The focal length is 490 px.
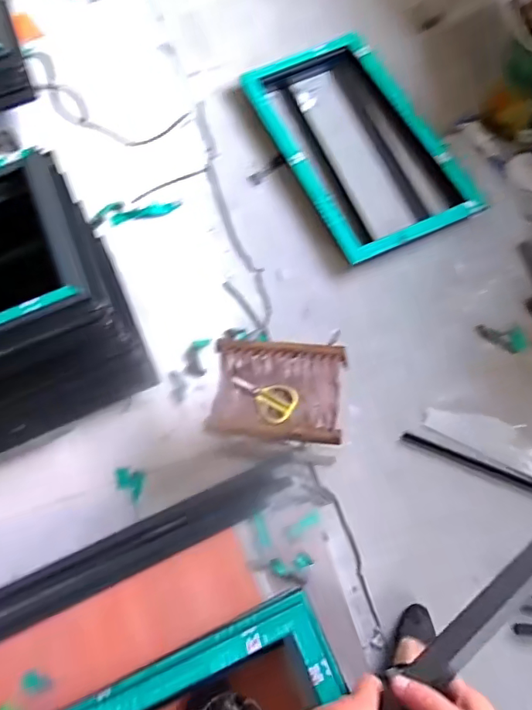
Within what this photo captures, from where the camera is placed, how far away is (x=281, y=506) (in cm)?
132.8

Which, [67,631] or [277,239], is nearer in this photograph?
[67,631]

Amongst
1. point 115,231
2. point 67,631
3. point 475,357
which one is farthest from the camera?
point 115,231

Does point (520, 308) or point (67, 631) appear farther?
point (520, 308)

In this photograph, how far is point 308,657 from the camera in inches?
40.42

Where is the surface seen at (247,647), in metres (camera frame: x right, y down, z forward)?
(-0.039, 0.621, 1.039)

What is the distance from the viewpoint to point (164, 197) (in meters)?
1.74

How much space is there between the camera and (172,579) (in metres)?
1.30

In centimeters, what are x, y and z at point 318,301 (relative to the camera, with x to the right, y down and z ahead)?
(17.1, -17.3, 159.0)

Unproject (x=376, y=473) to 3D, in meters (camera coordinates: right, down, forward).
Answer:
(0.318, 0.340, 1.410)

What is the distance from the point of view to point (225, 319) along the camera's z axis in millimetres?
1580

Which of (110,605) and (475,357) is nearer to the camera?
(110,605)

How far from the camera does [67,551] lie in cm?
139.0

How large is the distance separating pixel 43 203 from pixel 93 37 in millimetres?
1340

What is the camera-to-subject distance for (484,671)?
1181 mm

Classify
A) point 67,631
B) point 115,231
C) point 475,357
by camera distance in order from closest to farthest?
1. point 67,631
2. point 475,357
3. point 115,231

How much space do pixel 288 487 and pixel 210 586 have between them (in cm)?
32.1

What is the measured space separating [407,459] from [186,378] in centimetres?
68.6

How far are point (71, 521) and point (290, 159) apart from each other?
1335mm

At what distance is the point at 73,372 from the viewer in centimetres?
137.6

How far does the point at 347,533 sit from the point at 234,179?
3.950 ft

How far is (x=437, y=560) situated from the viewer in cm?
134.6

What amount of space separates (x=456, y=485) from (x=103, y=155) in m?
1.65
